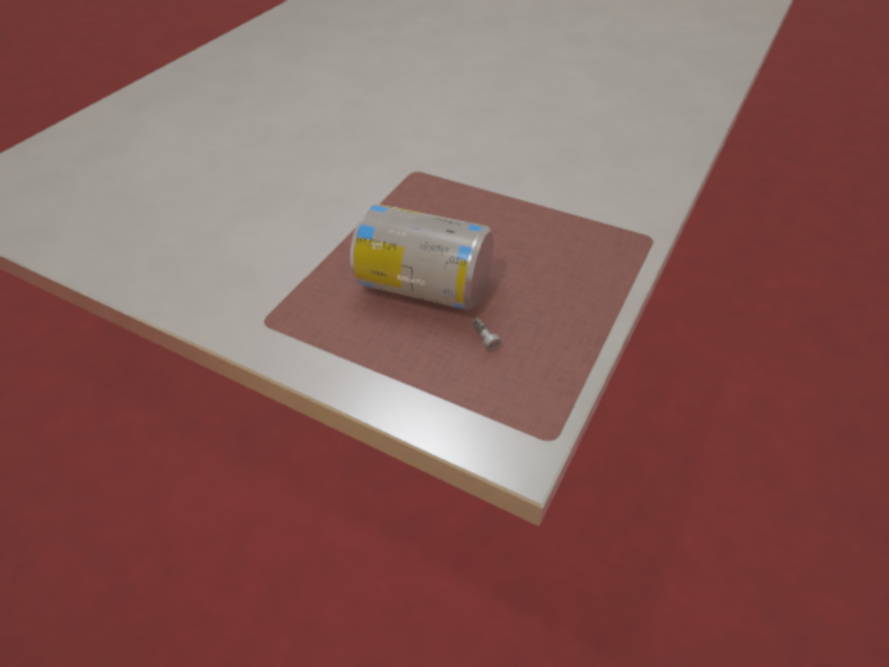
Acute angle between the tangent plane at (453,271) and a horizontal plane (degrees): 59 deg
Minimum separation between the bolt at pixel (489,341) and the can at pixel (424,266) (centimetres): 1.2 cm
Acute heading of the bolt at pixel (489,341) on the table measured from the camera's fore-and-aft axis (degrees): 27 deg
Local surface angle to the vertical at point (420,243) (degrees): 57 deg
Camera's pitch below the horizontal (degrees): 46 deg
